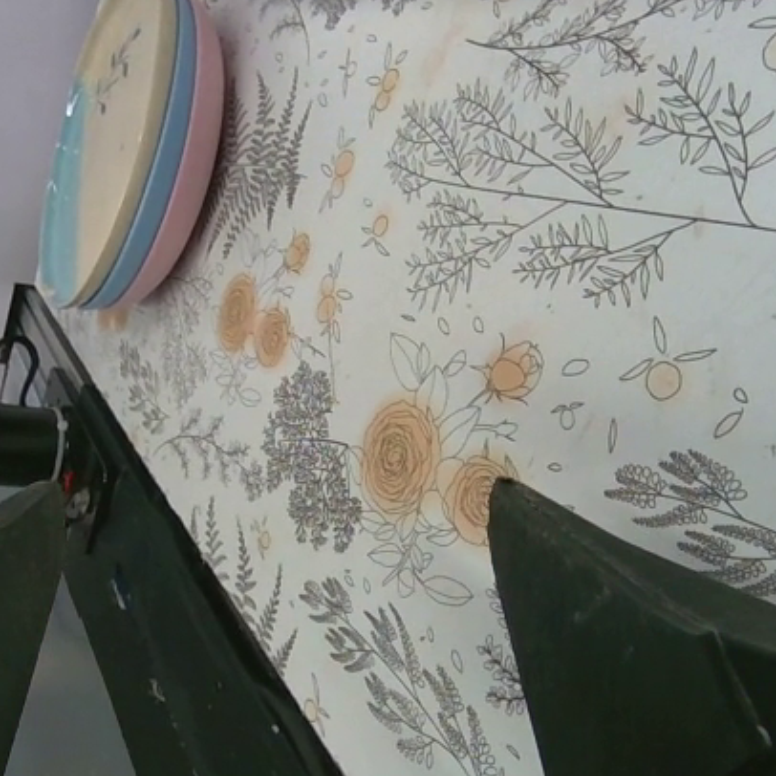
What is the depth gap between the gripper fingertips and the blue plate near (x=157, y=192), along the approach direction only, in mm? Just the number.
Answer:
246
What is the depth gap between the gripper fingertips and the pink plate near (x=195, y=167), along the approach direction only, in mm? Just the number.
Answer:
263
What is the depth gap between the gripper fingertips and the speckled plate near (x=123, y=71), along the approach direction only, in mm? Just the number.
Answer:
352
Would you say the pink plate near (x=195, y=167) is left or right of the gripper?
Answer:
left
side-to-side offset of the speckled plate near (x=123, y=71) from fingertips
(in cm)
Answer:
left: 9.5
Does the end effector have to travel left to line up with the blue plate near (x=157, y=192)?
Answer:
Yes
